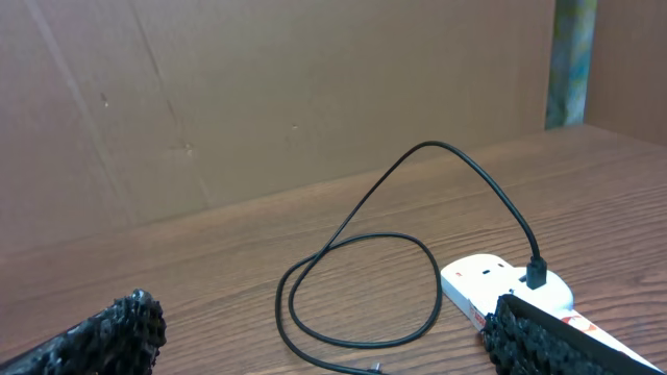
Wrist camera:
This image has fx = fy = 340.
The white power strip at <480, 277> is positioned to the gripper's right.
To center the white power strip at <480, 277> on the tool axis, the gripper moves 14 cm to the right and 13 cm down.
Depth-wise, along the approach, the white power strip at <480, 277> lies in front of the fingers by 18 cm.
